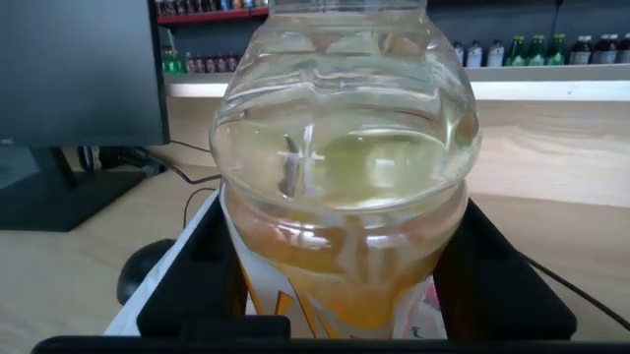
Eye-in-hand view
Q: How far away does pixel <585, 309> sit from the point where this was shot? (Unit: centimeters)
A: 28.8cm
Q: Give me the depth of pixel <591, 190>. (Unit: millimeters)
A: 441mm
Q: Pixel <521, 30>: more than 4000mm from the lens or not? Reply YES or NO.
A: NO
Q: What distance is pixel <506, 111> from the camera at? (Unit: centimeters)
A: 43.6cm
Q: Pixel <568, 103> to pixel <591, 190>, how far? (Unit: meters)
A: 0.129m
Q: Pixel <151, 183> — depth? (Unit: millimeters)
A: 600mm
